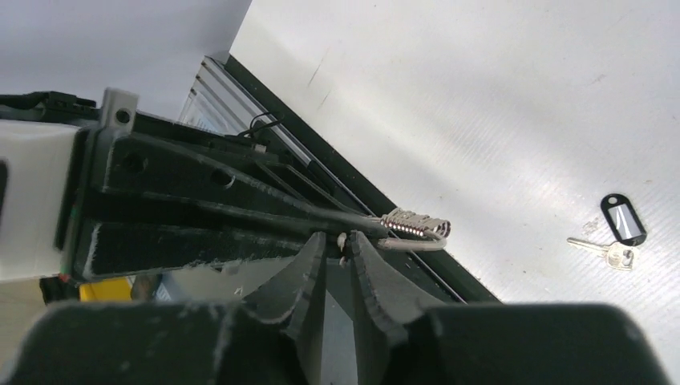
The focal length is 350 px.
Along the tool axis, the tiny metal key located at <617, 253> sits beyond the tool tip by 8 centimetres.
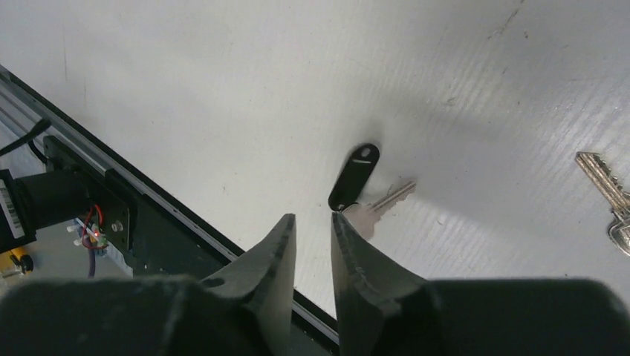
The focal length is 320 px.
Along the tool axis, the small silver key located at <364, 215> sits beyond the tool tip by 3 centimetres.
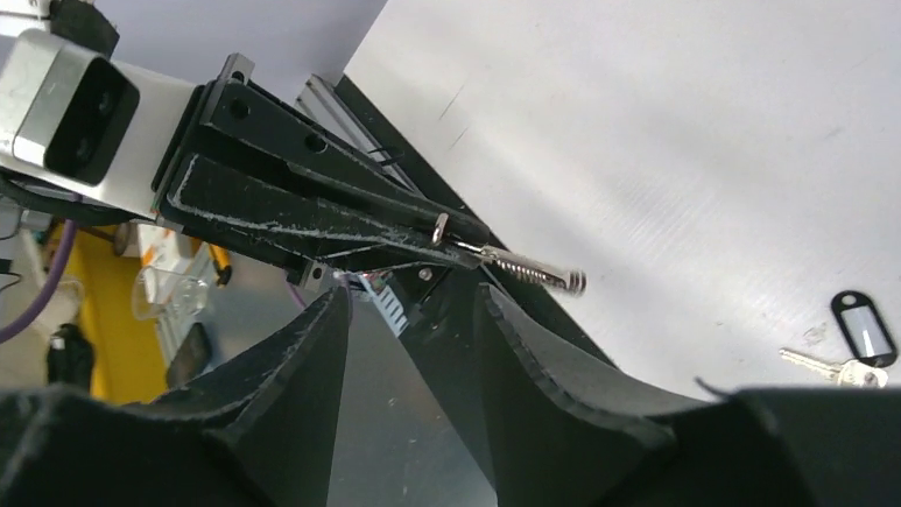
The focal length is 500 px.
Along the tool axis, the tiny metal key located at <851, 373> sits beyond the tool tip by 5 centimetres.
